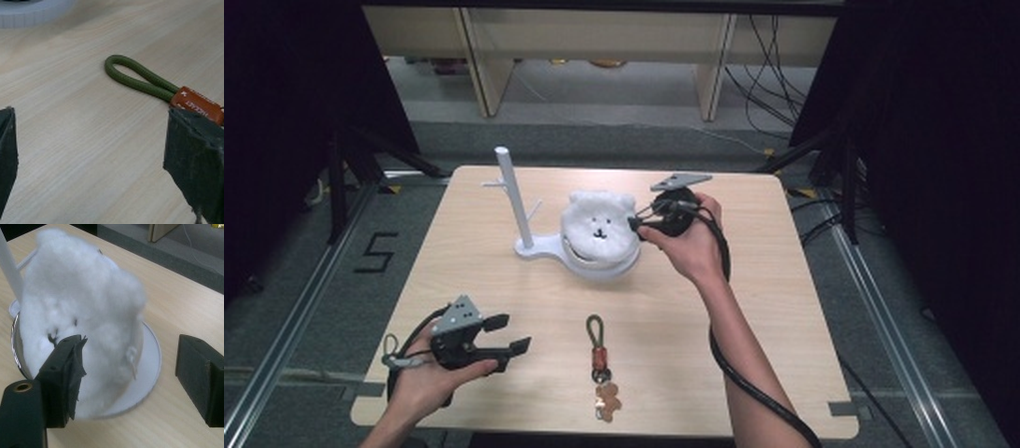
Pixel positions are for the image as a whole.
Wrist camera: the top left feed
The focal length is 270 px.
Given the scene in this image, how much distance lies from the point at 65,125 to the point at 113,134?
3.5 cm

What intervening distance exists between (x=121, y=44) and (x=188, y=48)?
71mm

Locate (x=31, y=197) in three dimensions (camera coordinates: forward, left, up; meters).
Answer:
(0.153, 0.047, -0.050)

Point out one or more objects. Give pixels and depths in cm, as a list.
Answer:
- keychain [193,100]: 22.3 cm

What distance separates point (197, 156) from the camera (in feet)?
0.28

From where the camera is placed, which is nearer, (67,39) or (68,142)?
(68,142)

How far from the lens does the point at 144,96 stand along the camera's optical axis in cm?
22.9

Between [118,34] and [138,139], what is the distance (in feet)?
0.41

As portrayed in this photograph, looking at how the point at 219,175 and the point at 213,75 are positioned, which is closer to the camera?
the point at 219,175

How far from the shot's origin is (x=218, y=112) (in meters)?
0.22

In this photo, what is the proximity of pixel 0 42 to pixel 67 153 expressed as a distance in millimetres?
124

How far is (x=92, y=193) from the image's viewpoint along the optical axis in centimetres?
16.5

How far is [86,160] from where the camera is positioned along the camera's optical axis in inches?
6.99

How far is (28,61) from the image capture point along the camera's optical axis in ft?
0.72

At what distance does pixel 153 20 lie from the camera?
310 millimetres

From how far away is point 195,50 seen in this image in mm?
292

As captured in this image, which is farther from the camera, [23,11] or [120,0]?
[120,0]

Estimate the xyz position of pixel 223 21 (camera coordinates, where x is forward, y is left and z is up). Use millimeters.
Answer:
(346, -131, 108)
